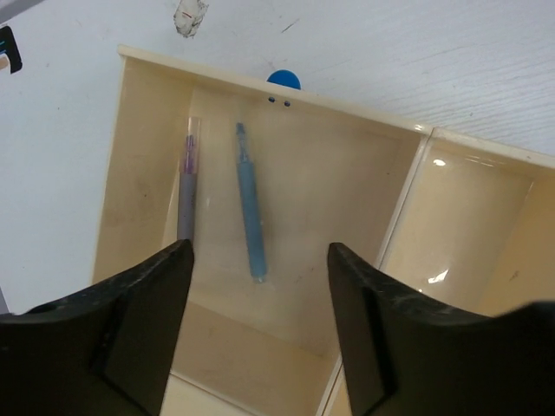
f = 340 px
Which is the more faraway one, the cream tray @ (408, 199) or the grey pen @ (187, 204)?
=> grey pen
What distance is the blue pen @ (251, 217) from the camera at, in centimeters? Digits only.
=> 23
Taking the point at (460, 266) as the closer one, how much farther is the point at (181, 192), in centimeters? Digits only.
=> 3
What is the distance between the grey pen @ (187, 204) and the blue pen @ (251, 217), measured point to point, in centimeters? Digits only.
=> 5
